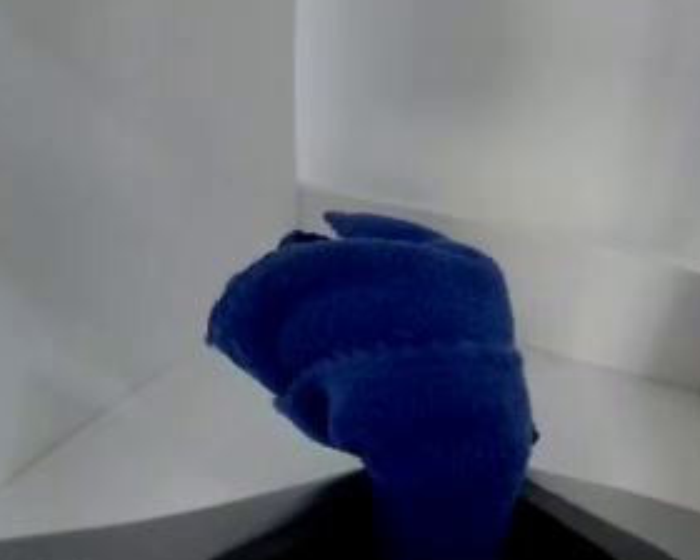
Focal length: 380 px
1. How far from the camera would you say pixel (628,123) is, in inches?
That's 5.5in.
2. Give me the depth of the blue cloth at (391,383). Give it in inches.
About 2.9in from the camera.
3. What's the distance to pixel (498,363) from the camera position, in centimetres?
I'd say 7.5cm.
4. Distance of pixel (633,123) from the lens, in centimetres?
The depth is 13.8cm.
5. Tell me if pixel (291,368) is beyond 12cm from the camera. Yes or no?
No
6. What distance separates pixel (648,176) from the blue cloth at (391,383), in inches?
~6.5in
